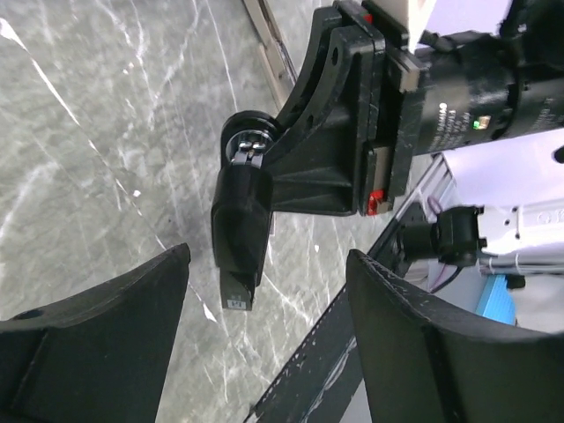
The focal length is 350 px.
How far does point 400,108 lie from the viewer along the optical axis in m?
0.149

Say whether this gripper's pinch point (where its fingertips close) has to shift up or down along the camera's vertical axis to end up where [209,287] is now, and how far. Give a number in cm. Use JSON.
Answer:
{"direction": "down", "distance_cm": 5.9}

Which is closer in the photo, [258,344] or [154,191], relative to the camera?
[154,191]

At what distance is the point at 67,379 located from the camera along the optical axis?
6.6 centimetres

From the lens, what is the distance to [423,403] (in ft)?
0.233

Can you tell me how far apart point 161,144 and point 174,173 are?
1.25 inches

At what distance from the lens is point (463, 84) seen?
0.535 ft

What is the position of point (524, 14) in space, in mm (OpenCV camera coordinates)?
(110, -89, 153)

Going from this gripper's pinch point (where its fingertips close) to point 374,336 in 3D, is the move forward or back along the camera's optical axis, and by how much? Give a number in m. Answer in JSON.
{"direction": "back", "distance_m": 0.045}

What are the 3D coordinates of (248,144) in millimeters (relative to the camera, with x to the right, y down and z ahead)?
(-17, -37, 186)

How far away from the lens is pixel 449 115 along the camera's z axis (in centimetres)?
16.6

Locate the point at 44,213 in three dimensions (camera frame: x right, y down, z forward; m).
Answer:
(-0.190, 0.000, 0.274)

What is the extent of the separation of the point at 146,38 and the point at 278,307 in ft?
1.083

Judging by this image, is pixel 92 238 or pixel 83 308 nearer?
pixel 83 308

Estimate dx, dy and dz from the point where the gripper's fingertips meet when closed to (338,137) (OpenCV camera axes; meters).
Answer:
(0.036, -0.057, 0.028)

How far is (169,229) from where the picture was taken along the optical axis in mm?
341

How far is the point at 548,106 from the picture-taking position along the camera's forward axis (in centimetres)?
17.2

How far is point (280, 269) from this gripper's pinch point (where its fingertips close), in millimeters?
279

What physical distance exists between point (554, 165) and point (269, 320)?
64.4 centimetres

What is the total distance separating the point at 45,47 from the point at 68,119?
64 mm

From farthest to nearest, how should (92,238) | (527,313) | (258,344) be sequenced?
1. (527,313)
2. (258,344)
3. (92,238)

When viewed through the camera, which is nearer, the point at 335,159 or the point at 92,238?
the point at 335,159

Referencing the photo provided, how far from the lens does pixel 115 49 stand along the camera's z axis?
0.333 meters

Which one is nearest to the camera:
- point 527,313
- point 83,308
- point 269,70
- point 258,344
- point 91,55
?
point 83,308

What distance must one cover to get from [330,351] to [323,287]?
0.083 m

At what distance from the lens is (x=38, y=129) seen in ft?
0.921

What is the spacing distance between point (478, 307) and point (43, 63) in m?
0.872
